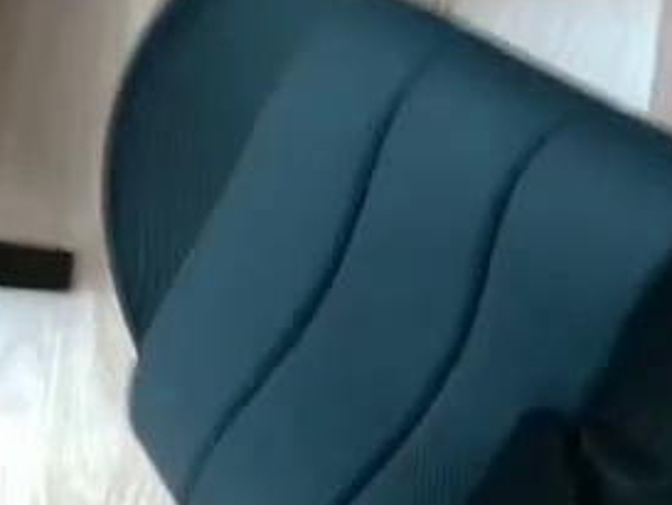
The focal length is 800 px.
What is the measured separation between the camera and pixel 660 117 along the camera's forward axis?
0.447ft

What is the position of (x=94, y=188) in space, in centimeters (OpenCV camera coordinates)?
(-5.6, -1.5, 20.7)

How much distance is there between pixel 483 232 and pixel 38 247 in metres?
0.12

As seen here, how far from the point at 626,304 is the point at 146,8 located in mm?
144

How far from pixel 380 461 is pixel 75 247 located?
0.375ft

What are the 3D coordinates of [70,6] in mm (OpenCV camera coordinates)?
(-64, -60, 218)

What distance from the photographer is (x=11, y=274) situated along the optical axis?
7.67 inches

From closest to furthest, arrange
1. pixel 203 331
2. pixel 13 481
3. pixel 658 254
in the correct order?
1. pixel 658 254
2. pixel 203 331
3. pixel 13 481

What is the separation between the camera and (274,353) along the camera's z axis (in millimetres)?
138

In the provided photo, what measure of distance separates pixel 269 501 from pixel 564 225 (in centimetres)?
6.7

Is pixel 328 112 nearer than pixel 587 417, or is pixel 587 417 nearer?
pixel 587 417

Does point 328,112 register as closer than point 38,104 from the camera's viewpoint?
Yes

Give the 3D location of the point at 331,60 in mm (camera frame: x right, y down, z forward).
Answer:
(0, -32, 140)

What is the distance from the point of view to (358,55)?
13.7cm

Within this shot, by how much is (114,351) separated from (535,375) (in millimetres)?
118

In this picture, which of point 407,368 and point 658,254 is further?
point 407,368

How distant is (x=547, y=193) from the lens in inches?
4.49

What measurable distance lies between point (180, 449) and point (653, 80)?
0.11 m

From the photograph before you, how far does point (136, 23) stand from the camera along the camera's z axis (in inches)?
8.08

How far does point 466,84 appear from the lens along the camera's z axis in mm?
125

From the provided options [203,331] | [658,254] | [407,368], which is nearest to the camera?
[658,254]

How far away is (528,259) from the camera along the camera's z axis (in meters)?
0.11

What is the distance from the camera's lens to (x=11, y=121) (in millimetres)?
225
